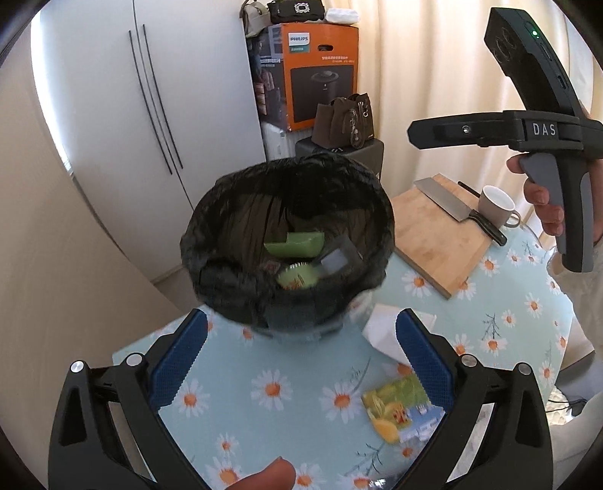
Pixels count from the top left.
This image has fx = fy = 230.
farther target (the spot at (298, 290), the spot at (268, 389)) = spot at (268, 389)
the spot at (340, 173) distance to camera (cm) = 33
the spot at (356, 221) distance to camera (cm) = 36
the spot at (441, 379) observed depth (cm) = 6
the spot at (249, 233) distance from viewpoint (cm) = 38
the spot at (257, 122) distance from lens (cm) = 112
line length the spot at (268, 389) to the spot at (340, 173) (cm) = 33
